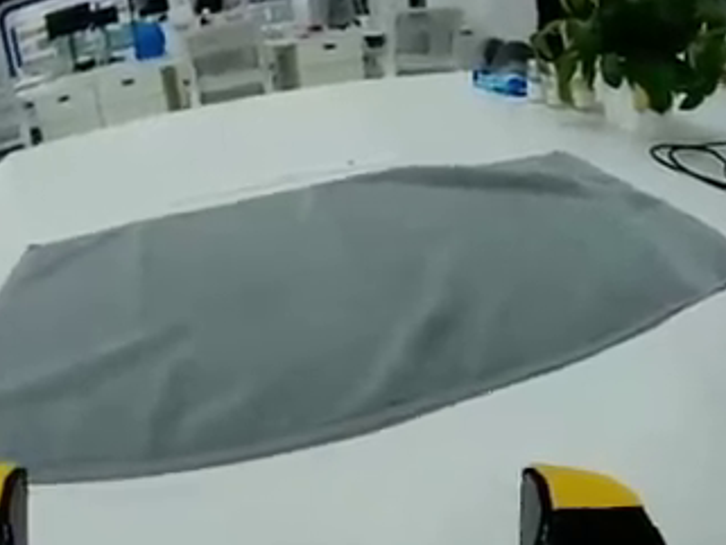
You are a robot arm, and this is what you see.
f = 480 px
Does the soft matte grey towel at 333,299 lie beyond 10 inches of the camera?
Yes.

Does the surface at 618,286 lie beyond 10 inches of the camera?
Yes.

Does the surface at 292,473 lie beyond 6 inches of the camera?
Yes.

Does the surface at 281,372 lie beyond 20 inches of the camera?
No.

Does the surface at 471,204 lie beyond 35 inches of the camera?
No.

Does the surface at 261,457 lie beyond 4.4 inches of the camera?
Yes.

